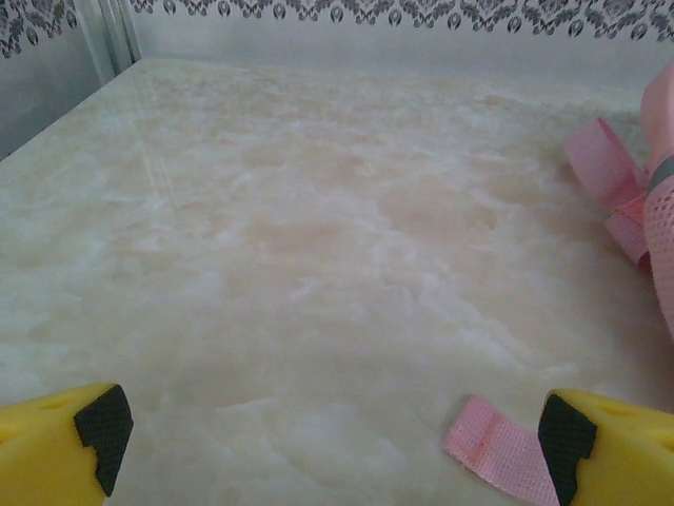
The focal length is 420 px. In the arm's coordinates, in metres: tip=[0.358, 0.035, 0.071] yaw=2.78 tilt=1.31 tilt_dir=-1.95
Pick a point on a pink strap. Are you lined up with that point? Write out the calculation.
Pink strap: pixel (501, 452)
Where the gripper would land, going straight down: (323, 503)
Error right in the image ≈ 0.062 m
Error up in the image ≈ 0.016 m
Image right, in the arm's axes = (cos(yaw), sin(yaw)) = (cos(2.78), sin(2.78)) = (-0.935, 0.354)
Image up, in the arm's axes = (-sin(yaw), cos(yaw)) = (-0.354, -0.935)
Move = error right · image right + error up · image up = 0.062 · (-0.935, 0.354) + 0.016 · (-0.354, -0.935) = (-0.064, 0.007) m
New position = tip + move = (0.358, 0.035) + (-0.064, 0.007) = (0.294, 0.042) m
Length of the move = √((-0.064)² + 0.007²) = 0.064 m
Lined up (within 0.02 m)? 0.064 ≥ 0.02, so no
